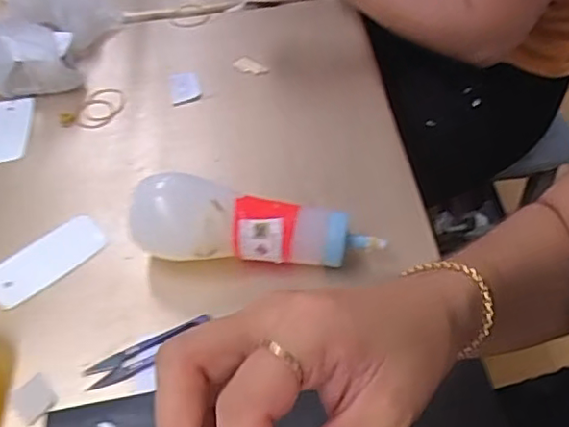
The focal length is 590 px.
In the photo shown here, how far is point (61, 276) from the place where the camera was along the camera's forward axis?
1.666 feet

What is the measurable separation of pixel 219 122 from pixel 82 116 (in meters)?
0.153

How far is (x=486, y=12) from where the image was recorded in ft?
1.960

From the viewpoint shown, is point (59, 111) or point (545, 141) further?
point (545, 141)

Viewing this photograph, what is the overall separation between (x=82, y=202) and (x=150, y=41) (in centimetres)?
25.9

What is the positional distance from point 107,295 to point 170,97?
0.850 feet

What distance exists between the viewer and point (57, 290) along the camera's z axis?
19.67 inches

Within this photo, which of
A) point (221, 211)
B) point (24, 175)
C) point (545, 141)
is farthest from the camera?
point (545, 141)

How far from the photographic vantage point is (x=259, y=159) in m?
0.589

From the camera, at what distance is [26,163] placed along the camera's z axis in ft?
1.989

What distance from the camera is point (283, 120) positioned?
63.4 centimetres

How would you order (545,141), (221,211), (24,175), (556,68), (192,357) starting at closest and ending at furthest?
(192,357) → (221,211) → (24,175) → (556,68) → (545,141)

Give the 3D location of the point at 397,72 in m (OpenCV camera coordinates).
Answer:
(0.137, -0.171, 0.715)

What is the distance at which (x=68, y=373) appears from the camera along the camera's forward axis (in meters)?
0.443

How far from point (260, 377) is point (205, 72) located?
1.839 feet

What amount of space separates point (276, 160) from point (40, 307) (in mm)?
254

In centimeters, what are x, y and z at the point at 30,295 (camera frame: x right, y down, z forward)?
(-21.6, 7.0, 49.9)

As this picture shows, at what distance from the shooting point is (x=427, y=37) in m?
0.622

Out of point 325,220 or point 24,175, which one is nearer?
point 325,220

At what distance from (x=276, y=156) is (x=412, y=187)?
5.48 inches

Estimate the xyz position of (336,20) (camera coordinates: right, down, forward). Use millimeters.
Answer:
(65, -239, 730)

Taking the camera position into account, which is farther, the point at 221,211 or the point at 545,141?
the point at 545,141

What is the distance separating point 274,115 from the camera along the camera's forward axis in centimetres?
63.9
